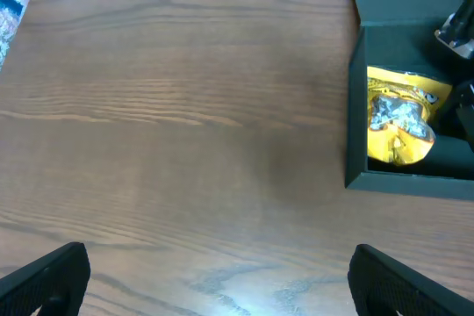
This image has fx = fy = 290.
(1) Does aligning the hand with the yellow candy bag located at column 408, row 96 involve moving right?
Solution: Yes
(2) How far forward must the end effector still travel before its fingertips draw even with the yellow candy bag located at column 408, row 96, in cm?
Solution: 25.5 centimetres more.
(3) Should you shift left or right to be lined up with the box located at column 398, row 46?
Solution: For the box located at column 398, row 46, it's right.
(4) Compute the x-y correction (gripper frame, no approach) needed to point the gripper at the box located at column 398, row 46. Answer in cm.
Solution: The gripper should go 22.3 centimetres to the right and 4.2 centimetres up.
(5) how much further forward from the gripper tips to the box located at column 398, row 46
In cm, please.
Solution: Still 30.0 centimetres.
